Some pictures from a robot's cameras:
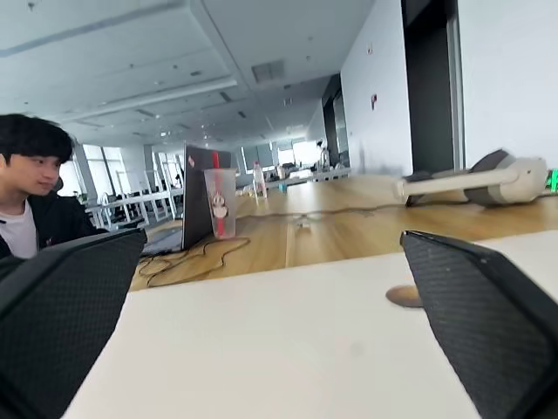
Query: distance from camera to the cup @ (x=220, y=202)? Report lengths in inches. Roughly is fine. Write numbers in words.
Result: twenty-four inches
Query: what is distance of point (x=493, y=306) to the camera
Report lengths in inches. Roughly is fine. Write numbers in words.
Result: two inches
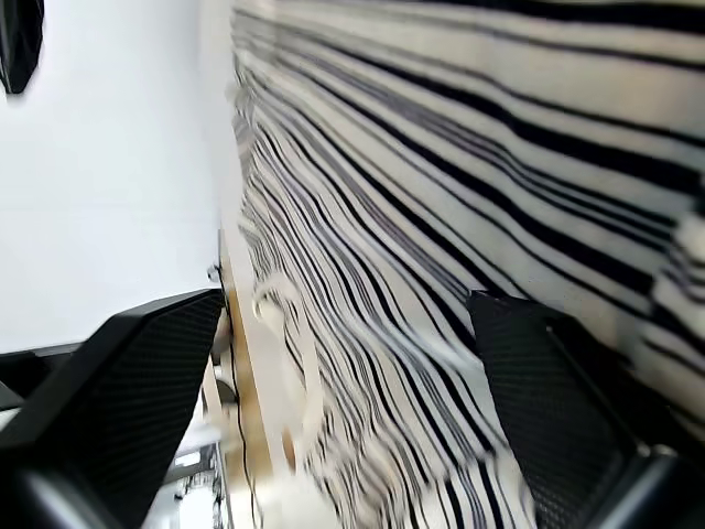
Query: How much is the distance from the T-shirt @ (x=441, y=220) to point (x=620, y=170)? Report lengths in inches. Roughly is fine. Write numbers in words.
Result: two inches
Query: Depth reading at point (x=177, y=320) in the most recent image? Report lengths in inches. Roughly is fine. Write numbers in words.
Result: three inches
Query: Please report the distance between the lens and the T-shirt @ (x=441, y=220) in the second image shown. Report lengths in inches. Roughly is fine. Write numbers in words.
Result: five inches
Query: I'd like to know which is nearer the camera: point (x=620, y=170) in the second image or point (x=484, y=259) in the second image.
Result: point (x=620, y=170) in the second image
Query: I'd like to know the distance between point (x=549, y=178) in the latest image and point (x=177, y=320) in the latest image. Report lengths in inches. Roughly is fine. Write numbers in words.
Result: four inches
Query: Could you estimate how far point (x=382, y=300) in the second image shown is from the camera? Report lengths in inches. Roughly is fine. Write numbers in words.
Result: six inches
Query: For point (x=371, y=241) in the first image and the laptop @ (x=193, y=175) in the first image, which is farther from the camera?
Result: the laptop @ (x=193, y=175) in the first image
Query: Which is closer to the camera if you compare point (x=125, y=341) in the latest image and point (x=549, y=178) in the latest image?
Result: point (x=125, y=341) in the latest image
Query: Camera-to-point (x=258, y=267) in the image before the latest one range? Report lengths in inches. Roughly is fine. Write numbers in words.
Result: seventeen inches
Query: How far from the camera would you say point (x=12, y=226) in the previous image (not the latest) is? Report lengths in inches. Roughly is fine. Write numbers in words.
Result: thirty-one inches
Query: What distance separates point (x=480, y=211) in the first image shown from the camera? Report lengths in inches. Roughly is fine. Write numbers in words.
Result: twenty inches
